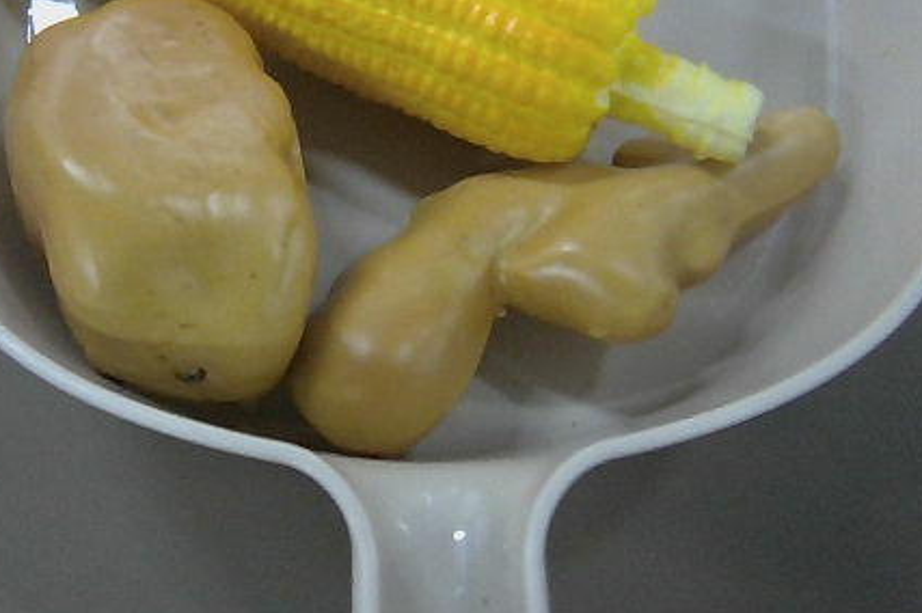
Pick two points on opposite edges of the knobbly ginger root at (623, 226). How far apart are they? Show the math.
Actual span ≈ 13.3 cm
Endpoints: (289, 384), (834, 128)
Span in pixels = √((834 − 289)² + (384 − 128)²) = 602 px
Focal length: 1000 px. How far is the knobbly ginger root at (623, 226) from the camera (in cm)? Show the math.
Depth = focal length × actual span / span in pixels = 1000 × 13.3 / 602 = 22.1 cm
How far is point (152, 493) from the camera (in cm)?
24.1
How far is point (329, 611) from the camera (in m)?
0.232
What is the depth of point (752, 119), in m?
0.210
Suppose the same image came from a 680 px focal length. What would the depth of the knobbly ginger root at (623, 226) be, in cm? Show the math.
Depth = focal length × actual span / span in pixels = 680 × 13.3 / 602 = 15.0 cm
